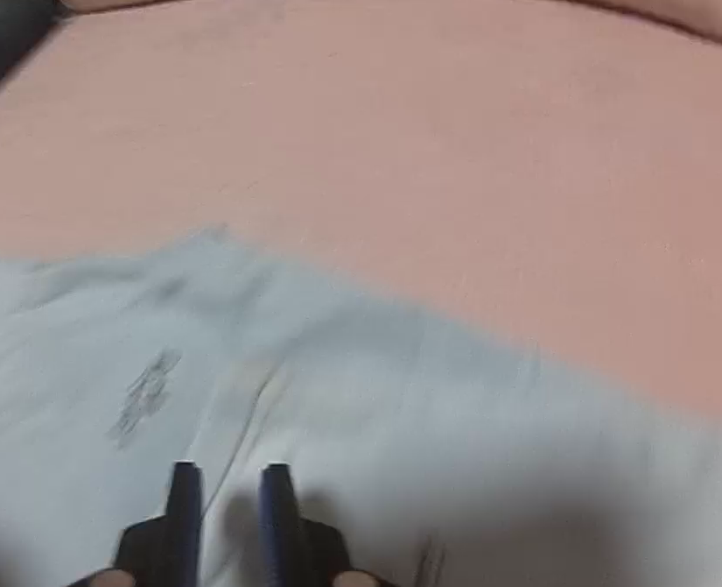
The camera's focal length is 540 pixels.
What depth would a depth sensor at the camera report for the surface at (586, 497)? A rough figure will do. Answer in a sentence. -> The camera sees the surface at (586, 497) at a depth of 121 millimetres.
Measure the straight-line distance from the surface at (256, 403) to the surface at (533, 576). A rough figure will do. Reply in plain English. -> Straight-line distance, the surface at (256, 403) to the surface at (533, 576): 90 millimetres.
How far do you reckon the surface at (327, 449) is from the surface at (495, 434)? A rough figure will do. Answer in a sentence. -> From the surface at (327, 449) to the surface at (495, 434) it is 45 millimetres.
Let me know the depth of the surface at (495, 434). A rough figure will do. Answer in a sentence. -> From where the picture was taken, the surface at (495, 434) is about 136 millimetres away.
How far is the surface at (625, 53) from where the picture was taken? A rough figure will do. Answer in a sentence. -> From the viewpoint of this photo, the surface at (625, 53) is 256 millimetres away.
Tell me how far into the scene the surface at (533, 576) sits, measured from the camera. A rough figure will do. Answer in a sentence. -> The surface at (533, 576) has a depth from the camera of 112 millimetres.
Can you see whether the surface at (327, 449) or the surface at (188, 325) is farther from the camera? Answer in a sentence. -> From the camera's viewpoint, the farther of the surface at (327, 449) and the surface at (188, 325) is the surface at (188, 325).
